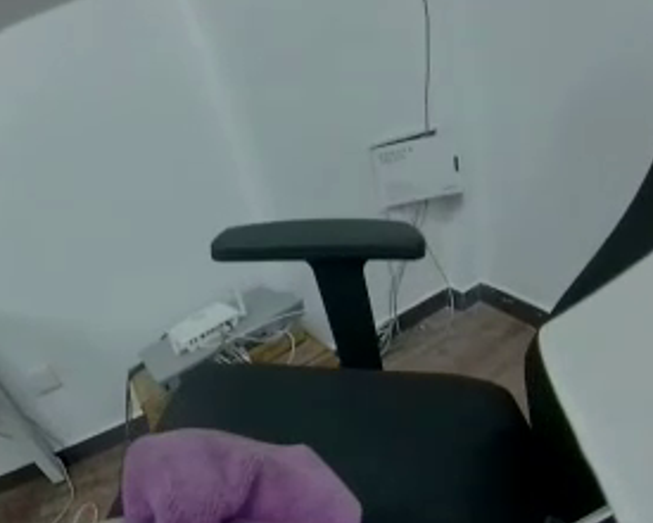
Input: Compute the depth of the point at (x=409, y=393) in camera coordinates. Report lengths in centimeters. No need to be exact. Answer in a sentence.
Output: As far as I can tell, the point at (x=409, y=393) is 42 cm from the camera.
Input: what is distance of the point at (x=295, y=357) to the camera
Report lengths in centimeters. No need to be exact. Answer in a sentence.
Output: The scene depth at the point at (x=295, y=357) is 90 cm.
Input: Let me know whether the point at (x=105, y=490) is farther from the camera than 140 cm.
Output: nope
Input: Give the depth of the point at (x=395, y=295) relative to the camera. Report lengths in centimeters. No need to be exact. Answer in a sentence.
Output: Along the camera's viewing axis, the point at (x=395, y=295) is 126 cm out.
